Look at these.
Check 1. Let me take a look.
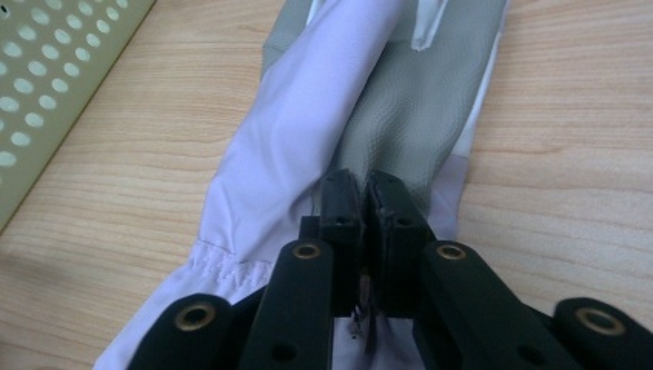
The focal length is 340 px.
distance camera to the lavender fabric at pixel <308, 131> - 0.098 m
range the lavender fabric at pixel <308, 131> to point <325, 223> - 0.033 m
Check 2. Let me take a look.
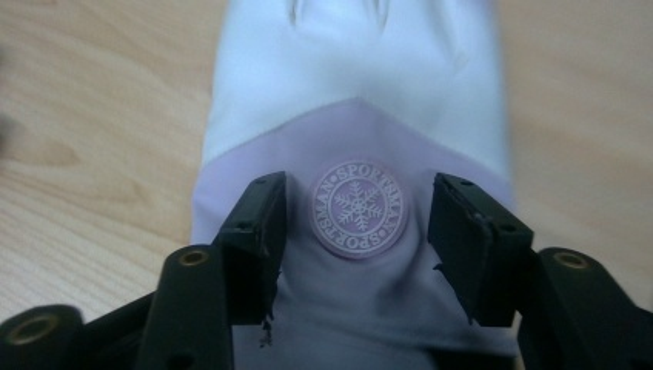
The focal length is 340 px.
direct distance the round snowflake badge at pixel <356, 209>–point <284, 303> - 0.037 m
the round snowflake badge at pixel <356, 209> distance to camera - 0.110 m
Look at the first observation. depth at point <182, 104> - 0.214 m
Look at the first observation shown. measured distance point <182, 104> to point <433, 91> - 0.158 m
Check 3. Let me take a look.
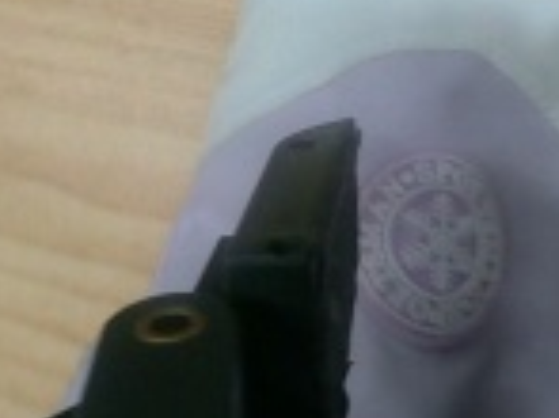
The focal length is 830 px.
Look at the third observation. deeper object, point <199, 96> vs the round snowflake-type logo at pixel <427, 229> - point <199, 96>
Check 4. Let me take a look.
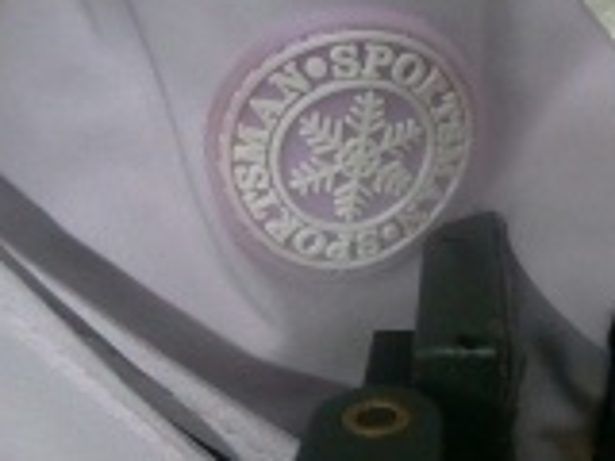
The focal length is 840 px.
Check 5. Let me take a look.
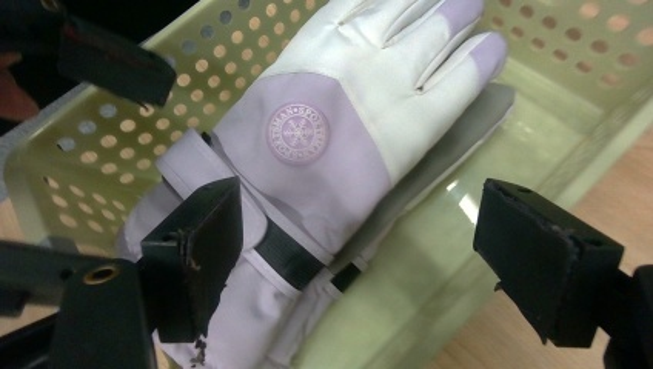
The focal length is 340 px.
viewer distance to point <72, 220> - 0.176 m
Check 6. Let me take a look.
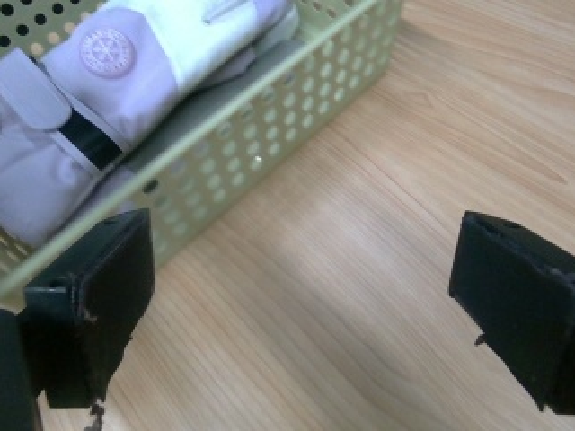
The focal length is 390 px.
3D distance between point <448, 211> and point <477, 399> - 0.102 m
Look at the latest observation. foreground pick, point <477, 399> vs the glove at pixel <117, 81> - point <477, 399>
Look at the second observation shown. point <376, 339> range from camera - 0.098 m
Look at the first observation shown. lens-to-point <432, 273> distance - 0.066 m
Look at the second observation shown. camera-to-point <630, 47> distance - 0.156 m
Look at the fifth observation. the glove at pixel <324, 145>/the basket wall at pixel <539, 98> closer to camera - the glove
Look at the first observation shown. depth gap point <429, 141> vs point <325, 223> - 0.046 m
